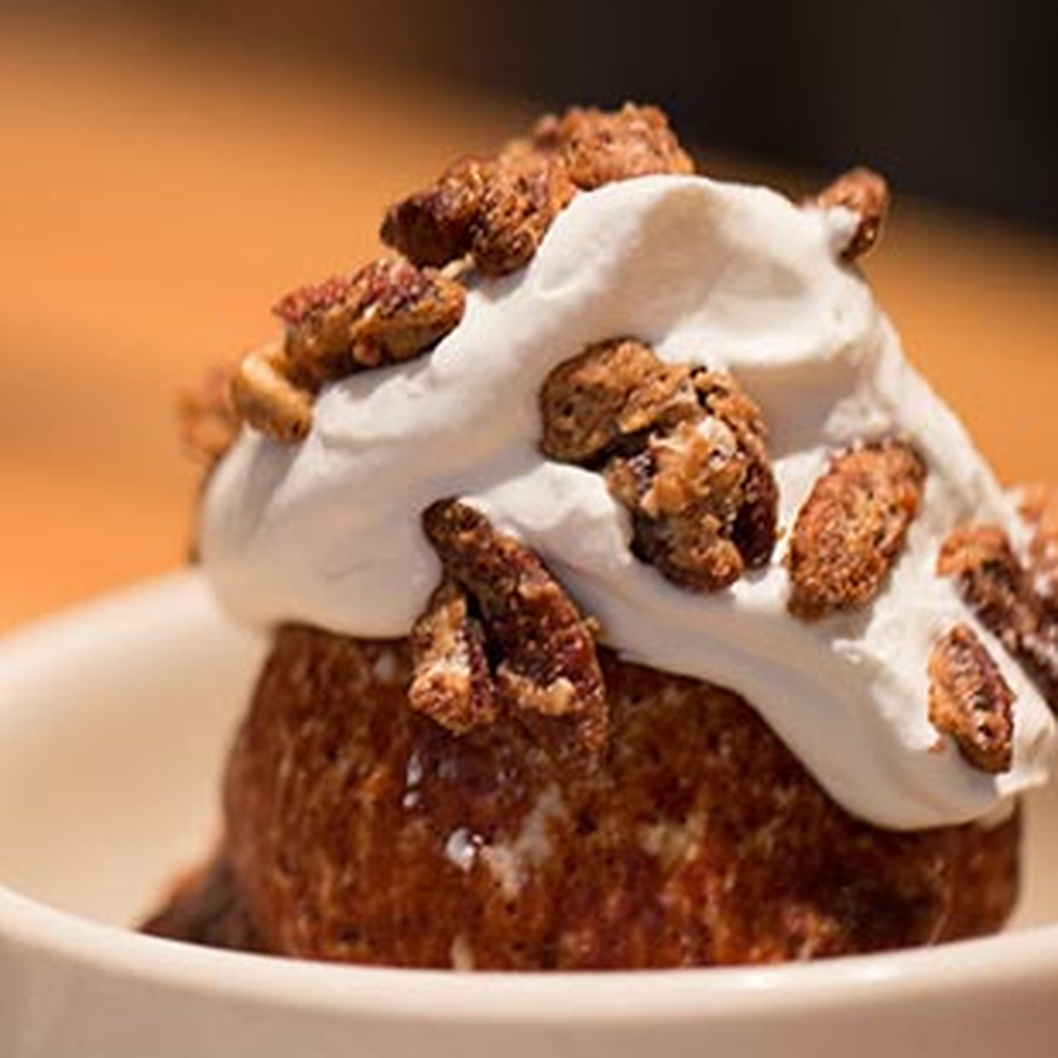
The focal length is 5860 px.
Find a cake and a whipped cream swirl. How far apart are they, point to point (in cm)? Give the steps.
Cake: pixel (621, 587), depth ≈ 45.6 cm
Whipped cream swirl: pixel (494, 463), depth ≈ 46.2 cm
Gap in the image plane ≈ 1.4 cm
Depth gap = 46.2 - 45.6 = 0.6 cm
Straight-line distance = √(gap in the image plane² + depth gap²) = √(1.4² + 0.6²) = 1.5 cm
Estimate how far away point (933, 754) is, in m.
0.459
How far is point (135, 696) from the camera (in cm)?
54.1
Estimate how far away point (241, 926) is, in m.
0.494
